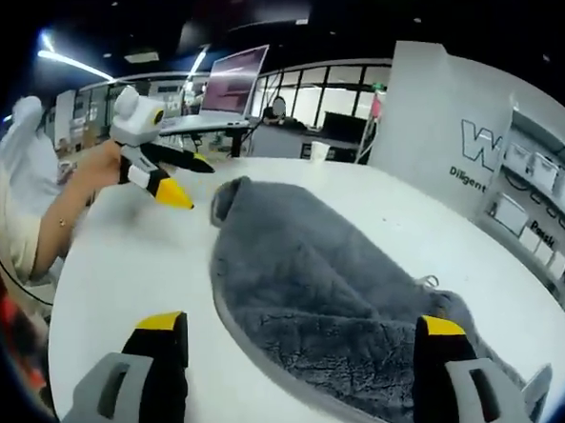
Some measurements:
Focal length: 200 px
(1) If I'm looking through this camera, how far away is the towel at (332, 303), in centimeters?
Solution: It's roughly 17.3 cm from the lens.
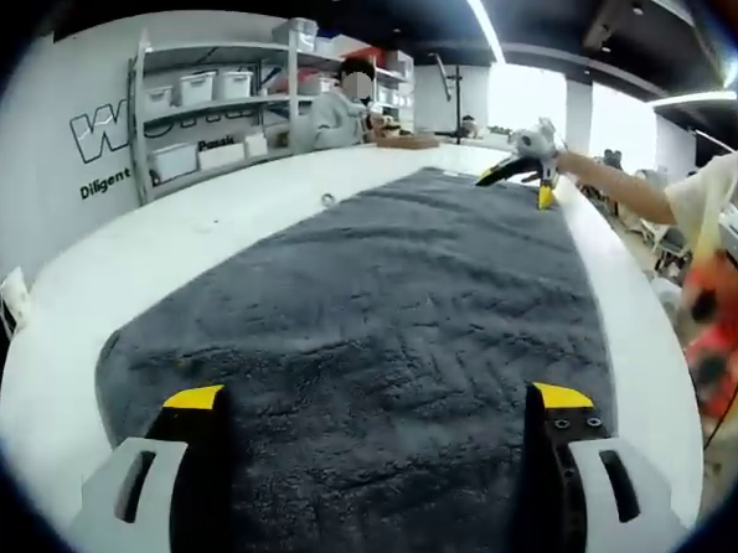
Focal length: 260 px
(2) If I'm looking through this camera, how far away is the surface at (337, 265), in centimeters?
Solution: It's roughly 21.0 cm from the lens.
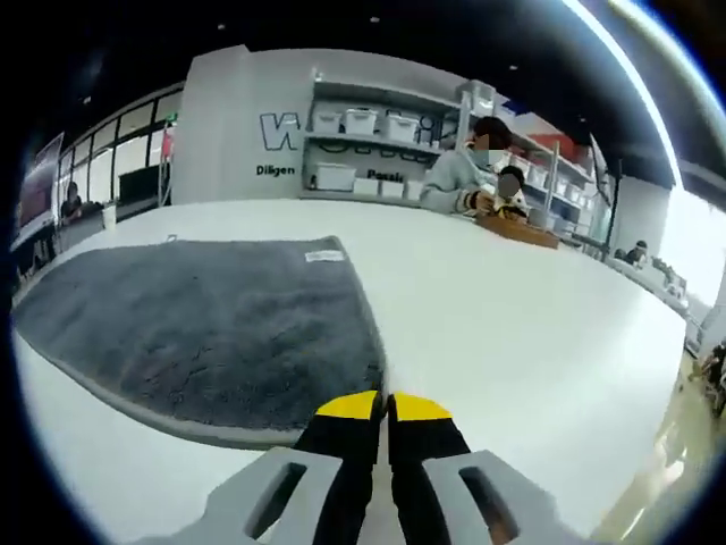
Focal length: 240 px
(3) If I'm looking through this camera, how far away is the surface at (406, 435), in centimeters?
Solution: It's roughly 7.3 cm from the lens.
